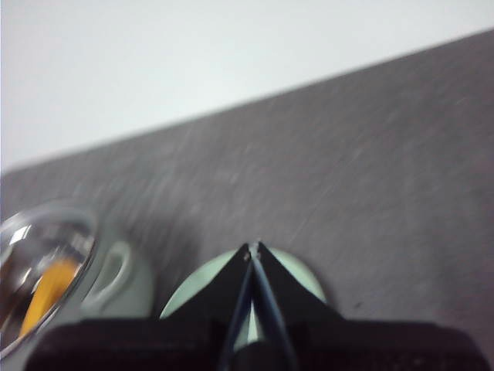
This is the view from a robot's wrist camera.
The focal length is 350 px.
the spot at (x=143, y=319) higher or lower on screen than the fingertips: Lower.
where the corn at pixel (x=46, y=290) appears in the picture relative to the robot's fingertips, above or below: Below.
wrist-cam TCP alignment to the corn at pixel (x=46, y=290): Left 25.3 centimetres and down 20.4 centimetres.
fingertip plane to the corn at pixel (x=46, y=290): 23.8 centimetres.
